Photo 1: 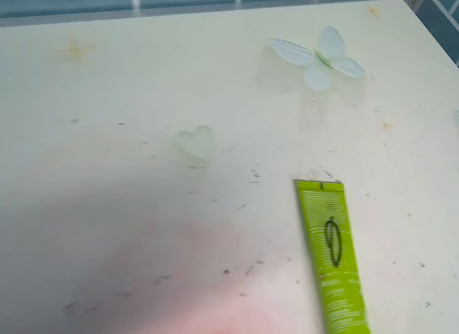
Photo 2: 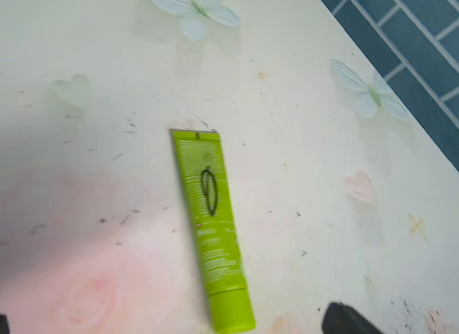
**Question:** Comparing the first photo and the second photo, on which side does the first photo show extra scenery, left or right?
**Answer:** left

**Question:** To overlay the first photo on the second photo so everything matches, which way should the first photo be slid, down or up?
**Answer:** up

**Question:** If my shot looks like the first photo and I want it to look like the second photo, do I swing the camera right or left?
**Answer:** right

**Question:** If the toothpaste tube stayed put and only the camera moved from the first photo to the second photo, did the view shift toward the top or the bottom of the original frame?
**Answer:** the bottom

